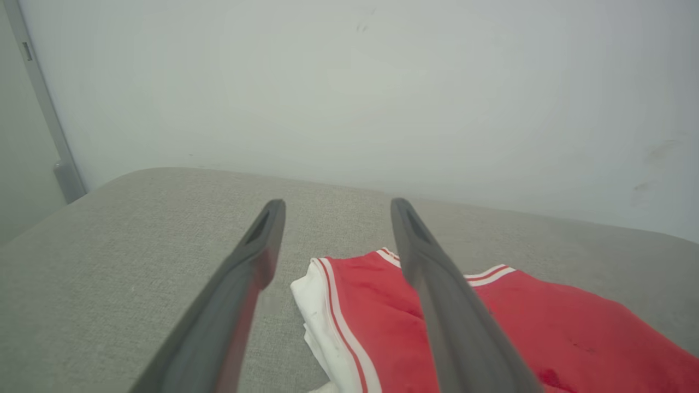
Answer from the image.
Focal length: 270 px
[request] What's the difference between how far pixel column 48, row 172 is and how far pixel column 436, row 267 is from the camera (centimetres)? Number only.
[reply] 55.1
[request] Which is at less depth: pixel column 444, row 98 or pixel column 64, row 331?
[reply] pixel column 64, row 331
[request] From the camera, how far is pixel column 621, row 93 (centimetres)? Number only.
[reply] 53.7
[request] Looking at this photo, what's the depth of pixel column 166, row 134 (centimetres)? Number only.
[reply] 63.0
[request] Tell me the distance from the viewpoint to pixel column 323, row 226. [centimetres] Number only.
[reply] 35.0
